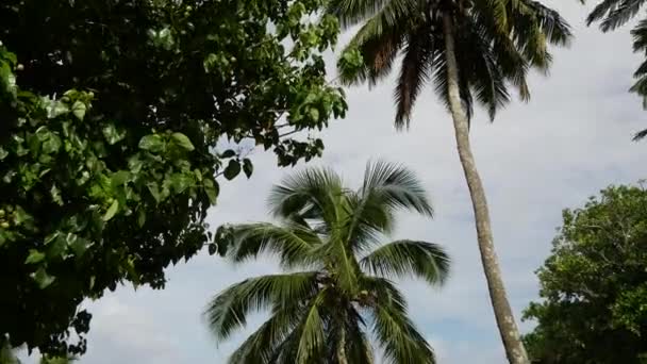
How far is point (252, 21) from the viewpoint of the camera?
6027mm

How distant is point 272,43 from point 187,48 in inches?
33.8

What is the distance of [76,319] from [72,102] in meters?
2.52

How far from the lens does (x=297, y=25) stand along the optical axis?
631cm

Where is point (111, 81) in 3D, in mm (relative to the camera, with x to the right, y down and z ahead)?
(-1332, -631, 5289)

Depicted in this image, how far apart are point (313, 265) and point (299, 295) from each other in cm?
74

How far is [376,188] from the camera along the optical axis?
59.5 feet

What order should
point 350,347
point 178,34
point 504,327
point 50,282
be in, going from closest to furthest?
point 50,282 < point 178,34 < point 504,327 < point 350,347

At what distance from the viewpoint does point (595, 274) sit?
2603cm

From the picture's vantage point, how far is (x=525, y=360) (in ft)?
44.5

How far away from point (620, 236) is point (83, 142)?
24378 millimetres

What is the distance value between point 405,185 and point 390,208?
0.62 m

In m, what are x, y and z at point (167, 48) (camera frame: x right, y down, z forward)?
(-0.97, -0.83, 5.23)

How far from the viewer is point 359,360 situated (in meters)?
17.0

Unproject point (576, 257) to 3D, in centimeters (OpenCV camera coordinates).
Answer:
(781, 232, 2605)

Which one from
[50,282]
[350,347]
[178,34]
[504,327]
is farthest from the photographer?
[350,347]

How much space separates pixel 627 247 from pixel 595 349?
352 centimetres

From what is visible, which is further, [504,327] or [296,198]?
[296,198]

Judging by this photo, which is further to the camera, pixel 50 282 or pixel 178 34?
pixel 178 34

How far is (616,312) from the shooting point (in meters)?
24.2

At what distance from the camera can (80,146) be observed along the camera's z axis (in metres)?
3.85

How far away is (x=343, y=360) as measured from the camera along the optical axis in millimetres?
16734

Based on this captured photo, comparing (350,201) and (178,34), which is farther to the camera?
(350,201)
